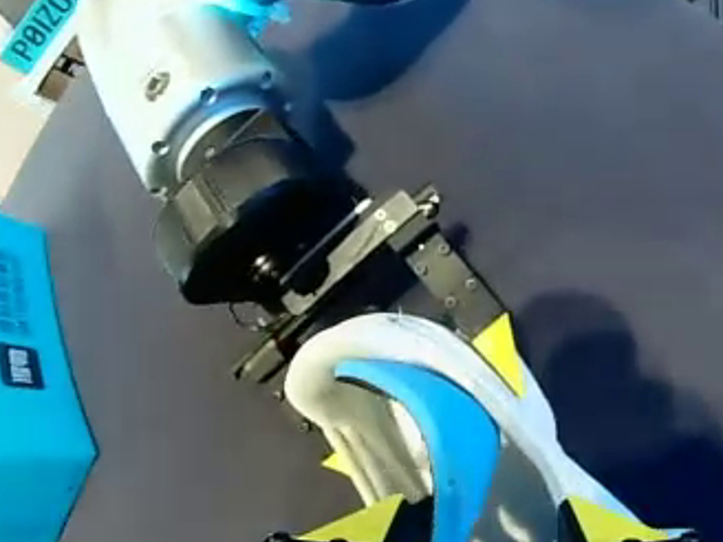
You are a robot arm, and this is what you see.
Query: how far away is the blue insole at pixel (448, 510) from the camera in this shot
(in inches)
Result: 4.1 inches.
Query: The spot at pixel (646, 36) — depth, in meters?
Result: 0.252 meters.
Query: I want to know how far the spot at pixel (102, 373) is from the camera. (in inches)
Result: 16.3 inches.
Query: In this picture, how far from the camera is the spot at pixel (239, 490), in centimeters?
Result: 30.5 centimeters.
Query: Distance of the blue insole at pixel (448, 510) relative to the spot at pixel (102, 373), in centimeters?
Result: 42.7 centimeters.
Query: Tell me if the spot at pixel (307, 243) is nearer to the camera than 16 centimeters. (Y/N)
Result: N.
